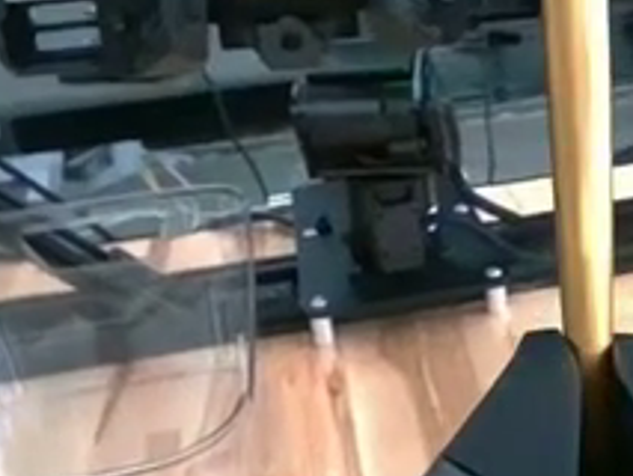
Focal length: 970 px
Operator: Would you say the point at <485, 16> or the point at <99, 319> is farther from the camera?
Robot: The point at <99, 319>
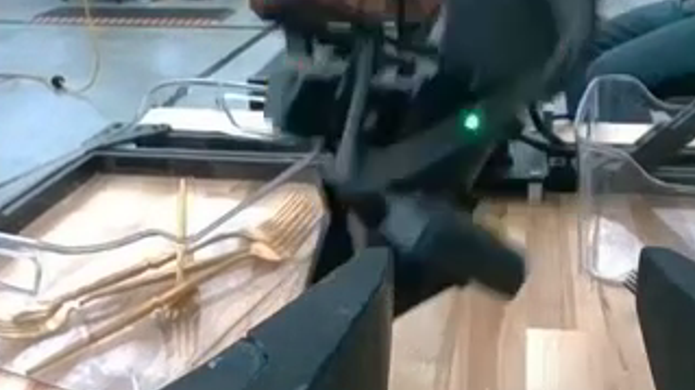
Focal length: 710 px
Operator: Would you say the point at <171, 157> or the point at <338, 284> is farther from the camera?
Robot: The point at <171, 157>
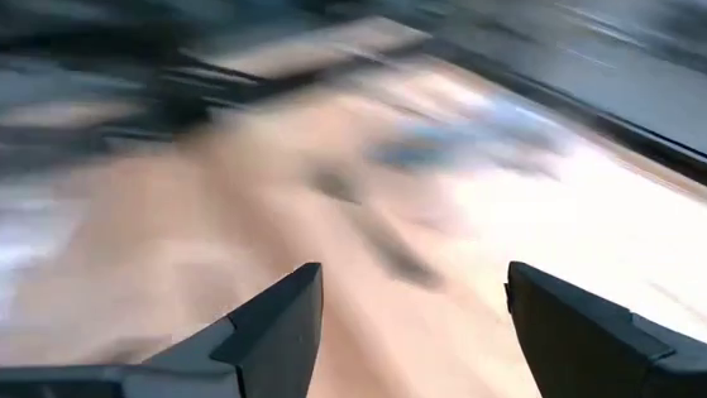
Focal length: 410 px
Operator: Would you say the point at <467, 235> or the point at <329, 341> is farther from the camera?
Robot: The point at <467, 235>
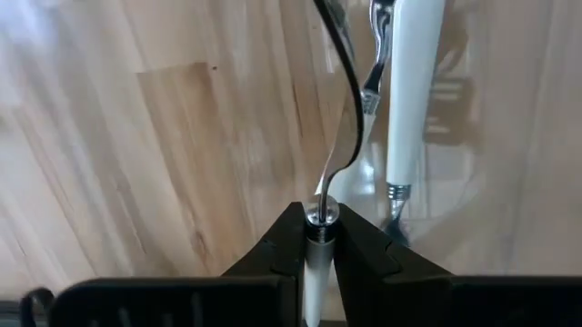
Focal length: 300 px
Operator: Would you say the point at <303, 30> or the point at <232, 174> is farther from the camera?
Robot: The point at <232, 174>
